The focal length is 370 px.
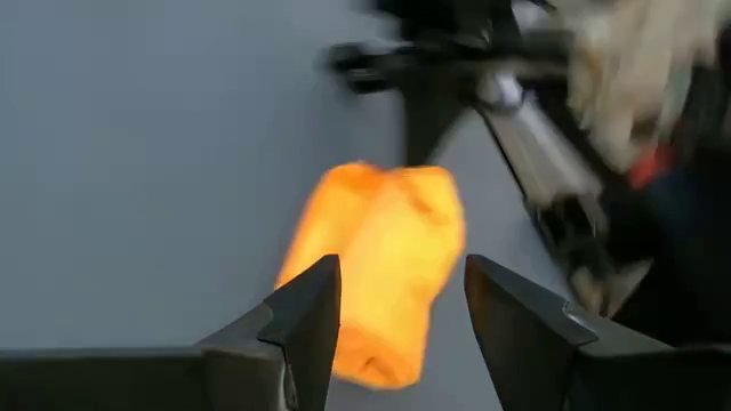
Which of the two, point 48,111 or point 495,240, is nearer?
point 48,111

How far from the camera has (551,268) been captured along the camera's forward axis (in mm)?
368

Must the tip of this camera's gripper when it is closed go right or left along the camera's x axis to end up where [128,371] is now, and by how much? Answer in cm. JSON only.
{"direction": "left", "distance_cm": 3.4}

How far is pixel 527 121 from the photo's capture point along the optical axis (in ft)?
1.361

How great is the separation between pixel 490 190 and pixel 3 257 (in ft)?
1.159

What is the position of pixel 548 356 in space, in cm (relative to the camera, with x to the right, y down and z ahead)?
(3.2, 2.6, 6.5)

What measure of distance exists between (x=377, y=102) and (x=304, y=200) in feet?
0.444

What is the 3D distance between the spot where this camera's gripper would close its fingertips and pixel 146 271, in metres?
0.142

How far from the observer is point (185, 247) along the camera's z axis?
198 millimetres

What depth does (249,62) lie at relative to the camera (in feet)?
0.905

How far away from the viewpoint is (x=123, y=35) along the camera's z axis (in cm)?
23.0

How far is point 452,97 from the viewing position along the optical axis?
0.274 m

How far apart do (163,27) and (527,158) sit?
0.355 m

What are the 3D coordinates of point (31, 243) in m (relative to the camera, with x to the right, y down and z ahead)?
(-0.151, 0.016, 0.164)

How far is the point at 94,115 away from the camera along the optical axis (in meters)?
0.201

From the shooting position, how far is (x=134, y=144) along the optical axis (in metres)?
0.206

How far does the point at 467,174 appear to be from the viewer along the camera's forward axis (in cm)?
36.2

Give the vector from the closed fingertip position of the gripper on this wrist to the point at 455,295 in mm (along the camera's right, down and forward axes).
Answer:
(57, 48, 178)

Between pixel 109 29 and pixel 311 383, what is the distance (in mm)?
259

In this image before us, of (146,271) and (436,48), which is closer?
(146,271)

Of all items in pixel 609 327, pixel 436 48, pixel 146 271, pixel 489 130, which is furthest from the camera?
pixel 489 130

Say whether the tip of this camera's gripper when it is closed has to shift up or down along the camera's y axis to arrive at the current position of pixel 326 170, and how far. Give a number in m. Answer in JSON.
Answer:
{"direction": "up", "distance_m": 0.047}

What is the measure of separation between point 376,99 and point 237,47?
124 millimetres

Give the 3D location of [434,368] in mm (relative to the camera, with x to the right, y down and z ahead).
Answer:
(44, 106, 246)

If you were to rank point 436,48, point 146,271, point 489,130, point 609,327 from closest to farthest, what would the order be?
point 609,327 < point 146,271 < point 436,48 < point 489,130

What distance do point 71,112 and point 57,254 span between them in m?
0.080

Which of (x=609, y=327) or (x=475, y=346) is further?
(x=475, y=346)
